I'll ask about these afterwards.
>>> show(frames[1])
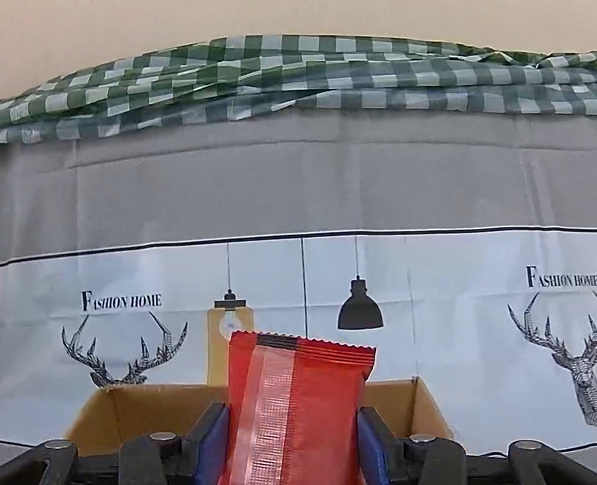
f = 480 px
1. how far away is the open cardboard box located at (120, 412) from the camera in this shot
Maybe 381 millimetres.
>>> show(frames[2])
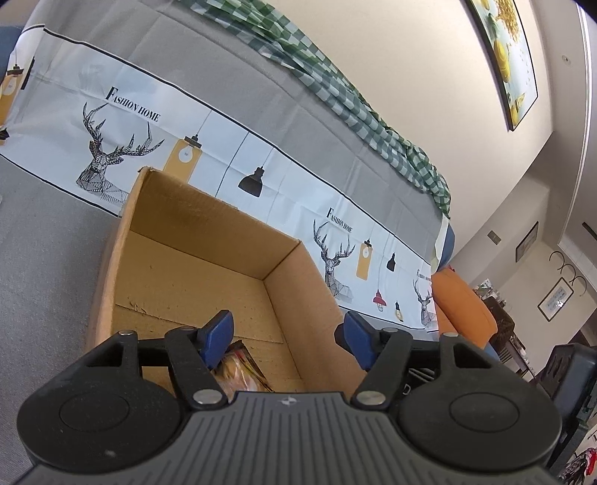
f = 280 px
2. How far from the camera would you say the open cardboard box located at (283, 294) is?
Roughly 450 millimetres from the viewpoint.
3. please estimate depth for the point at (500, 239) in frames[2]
Looks like 2412 millimetres.
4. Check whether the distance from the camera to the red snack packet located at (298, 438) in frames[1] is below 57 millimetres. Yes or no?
no
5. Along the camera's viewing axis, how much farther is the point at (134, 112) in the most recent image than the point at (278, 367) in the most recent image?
Roughly 66 millimetres farther from the camera.
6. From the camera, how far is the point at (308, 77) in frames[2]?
The depth is 563 millimetres.
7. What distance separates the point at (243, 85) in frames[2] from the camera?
The camera is 512 millimetres from the point at (243, 85) in frames[2].
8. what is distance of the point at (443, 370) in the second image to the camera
Roughly 65 millimetres.
